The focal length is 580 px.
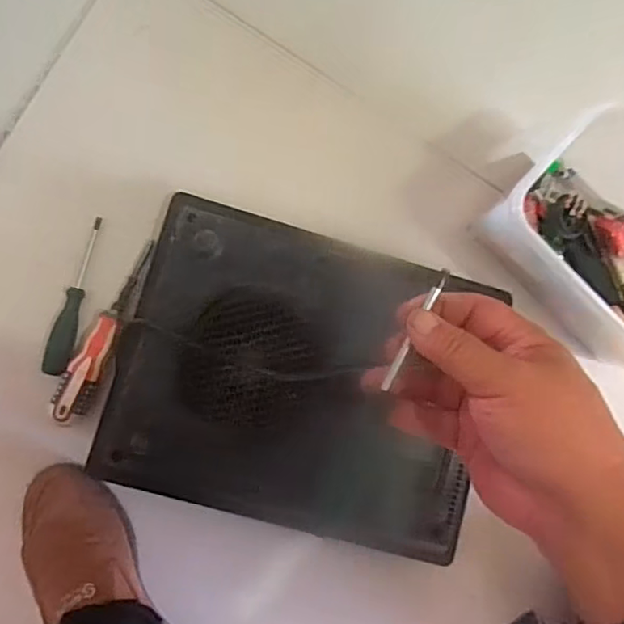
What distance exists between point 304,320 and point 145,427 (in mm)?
165

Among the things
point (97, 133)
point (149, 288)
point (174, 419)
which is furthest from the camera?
point (97, 133)

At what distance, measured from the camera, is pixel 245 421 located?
1.721 feet

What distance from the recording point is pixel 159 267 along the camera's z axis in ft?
1.809

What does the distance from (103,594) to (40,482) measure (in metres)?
0.124

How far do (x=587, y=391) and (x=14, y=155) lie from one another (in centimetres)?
54.3

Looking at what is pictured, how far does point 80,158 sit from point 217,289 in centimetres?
22.6

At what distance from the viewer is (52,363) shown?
0.565 metres

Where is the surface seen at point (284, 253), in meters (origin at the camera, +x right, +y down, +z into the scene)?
(-0.025, -0.055, 0.546)

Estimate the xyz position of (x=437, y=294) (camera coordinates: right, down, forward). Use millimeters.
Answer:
(68, -9, 318)

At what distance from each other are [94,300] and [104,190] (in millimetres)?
139

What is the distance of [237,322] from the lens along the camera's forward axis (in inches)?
20.60

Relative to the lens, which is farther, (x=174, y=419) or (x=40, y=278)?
(x=40, y=278)

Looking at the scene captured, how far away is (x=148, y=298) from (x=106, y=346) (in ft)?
0.204

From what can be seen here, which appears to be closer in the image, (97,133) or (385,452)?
(385,452)

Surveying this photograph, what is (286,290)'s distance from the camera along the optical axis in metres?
0.539

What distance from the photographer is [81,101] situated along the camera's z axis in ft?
1.961

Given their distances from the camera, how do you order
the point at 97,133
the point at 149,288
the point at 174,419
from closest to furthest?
the point at 174,419, the point at 149,288, the point at 97,133

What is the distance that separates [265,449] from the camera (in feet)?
1.760

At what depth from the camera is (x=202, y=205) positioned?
56.4 centimetres

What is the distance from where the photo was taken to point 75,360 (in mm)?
549

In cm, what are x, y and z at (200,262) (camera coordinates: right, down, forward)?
(-10.2, -4.5, 53.1)
